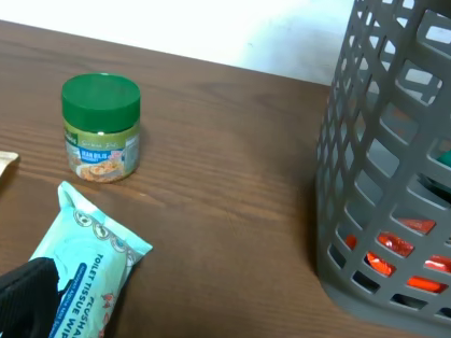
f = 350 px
Is the green lid too wide for a 10 cm grip?
No.

Toward the teal wipes packet in the image: is the green lid moved up or down?
Down.

